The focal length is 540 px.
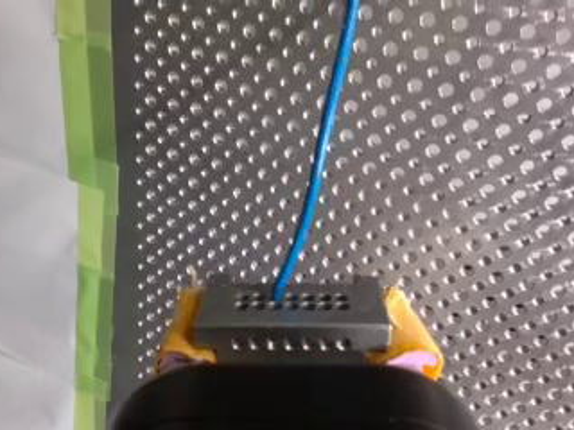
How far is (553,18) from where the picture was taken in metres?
0.322

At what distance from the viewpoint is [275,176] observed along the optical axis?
41.4cm

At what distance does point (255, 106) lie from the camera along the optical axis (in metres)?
0.402

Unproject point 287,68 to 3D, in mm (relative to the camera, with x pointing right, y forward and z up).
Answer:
(1, 384, 103)

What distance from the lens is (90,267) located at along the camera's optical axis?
1.666 feet

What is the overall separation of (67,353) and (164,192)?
0.233 m

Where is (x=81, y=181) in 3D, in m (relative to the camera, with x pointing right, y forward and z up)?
(-0.182, 0.479, 0.029)

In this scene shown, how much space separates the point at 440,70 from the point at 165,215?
0.811ft

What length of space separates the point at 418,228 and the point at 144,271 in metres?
0.248

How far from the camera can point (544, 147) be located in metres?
0.345

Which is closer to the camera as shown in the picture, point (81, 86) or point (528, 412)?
point (528, 412)

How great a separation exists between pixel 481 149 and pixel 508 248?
7.3 centimetres

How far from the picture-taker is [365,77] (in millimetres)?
368

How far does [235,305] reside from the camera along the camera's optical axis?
120mm

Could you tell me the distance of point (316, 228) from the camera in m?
0.416

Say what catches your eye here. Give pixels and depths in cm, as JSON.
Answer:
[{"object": "connector", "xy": [293, 305], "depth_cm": 12.0}, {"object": "counter", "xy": [531, 223], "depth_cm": 36.2}]

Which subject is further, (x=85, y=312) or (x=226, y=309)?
(x=85, y=312)

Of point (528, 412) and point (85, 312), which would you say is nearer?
point (528, 412)
